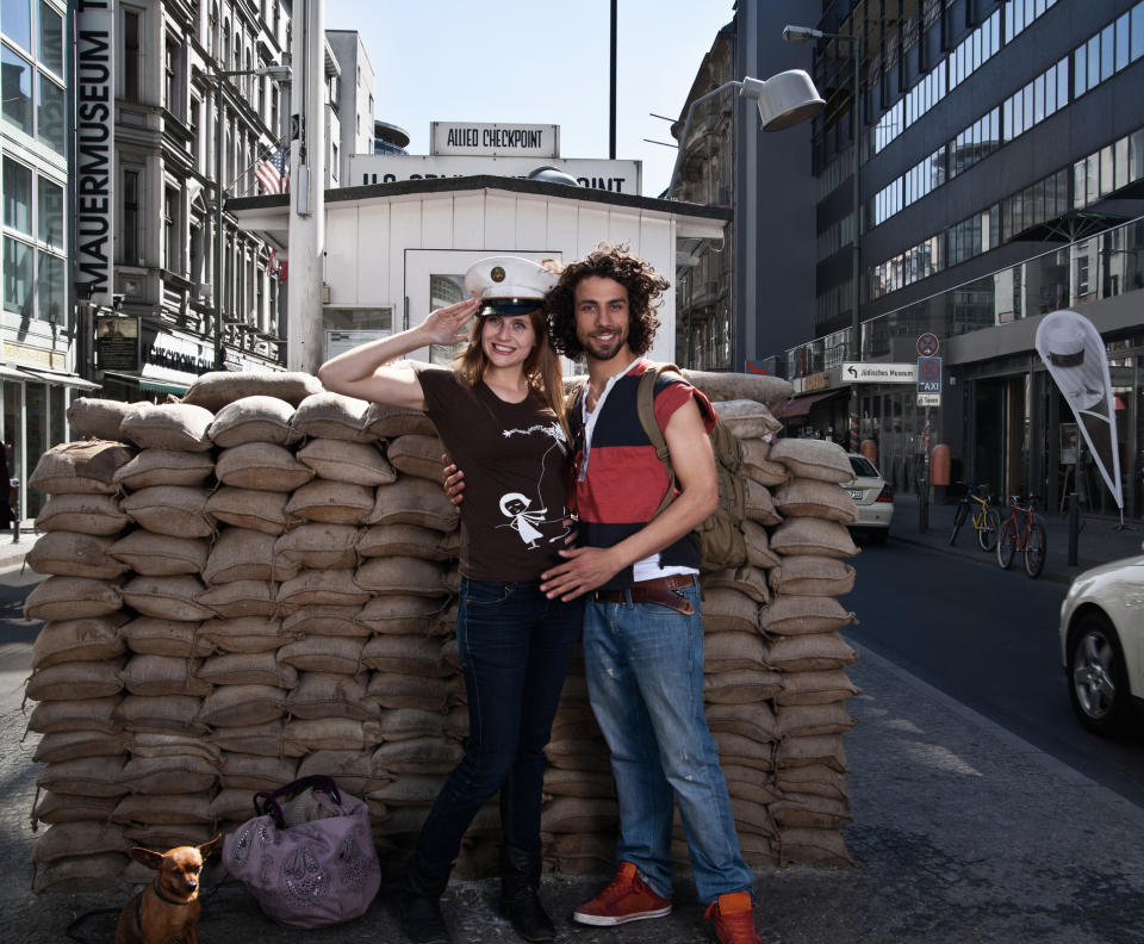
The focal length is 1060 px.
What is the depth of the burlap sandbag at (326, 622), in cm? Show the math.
Edge pixels: (282, 628), (370, 631)
True size ~ 31.2 cm
Size in the image = sqrt((370 - 282)**2 + (631 - 628)**2) = 88 px
Distance = focal length * true size / size in the image = 1060 * 31.2 / 88 = 375.8 cm
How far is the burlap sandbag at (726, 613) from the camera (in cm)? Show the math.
Edge pixels: (701, 609), (759, 609)
True size ~ 21.0 cm
Size in the image = 759 - 701 = 58 px
Distance = focal length * true size / size in the image = 1060 * 21.0 / 58 = 383.8 cm
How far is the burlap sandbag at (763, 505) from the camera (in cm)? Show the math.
Edge pixels: (747, 478), (770, 526)
True size ~ 19.6 cm
Size in the image = sqrt((770 - 747)**2 + (526 - 478)**2) = 53 px
Distance = focal length * true size / size in the image = 1060 * 19.6 / 53 = 392.0 cm
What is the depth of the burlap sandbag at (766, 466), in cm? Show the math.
Edge pixels: (744, 439), (776, 486)
True size ~ 21.2 cm
Size in the image = sqrt((776 - 744)**2 + (486 - 439)**2) = 57 px
Distance = focal length * true size / size in the image = 1060 * 21.2 / 57 = 394.2 cm
